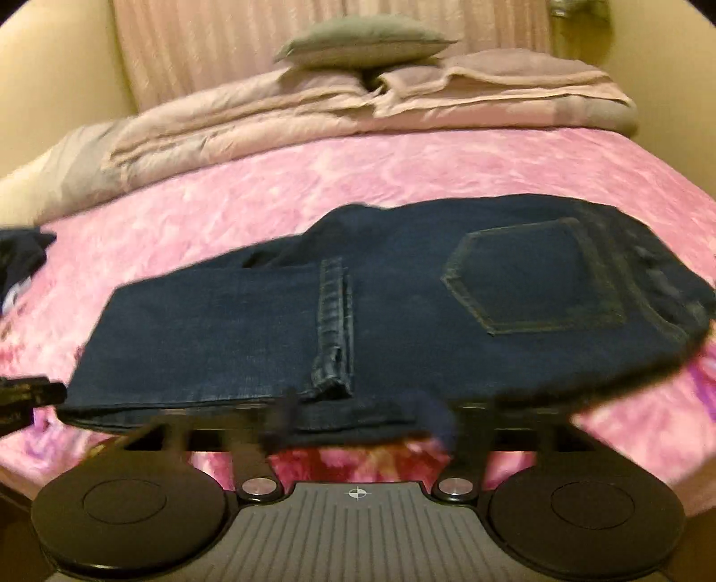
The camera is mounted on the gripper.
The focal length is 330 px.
Report the depth value at point (93, 193).
(A) 69.1 cm
(B) 108.3 cm
A
I want to know how far point (528, 387) is from the camera.
(A) 16.7 cm
(B) 11.7 cm
A
Which of point (626, 375) or point (322, 150) is the shorter distance from the camera?
(A) point (626, 375)
(B) point (322, 150)
A
Which is at less depth: point (497, 194) or point (593, 205)?
(A) point (497, 194)
(B) point (593, 205)
B
Checking: how far is point (322, 150) from point (626, 375)?
(A) 25.7 cm
(B) 40.3 cm
(C) 99.1 cm
(D) 63.2 cm
D
I want to know how far point (465, 280) is from the camera.
(A) 23.4 cm
(B) 11.5 cm
(C) 47.6 cm
A
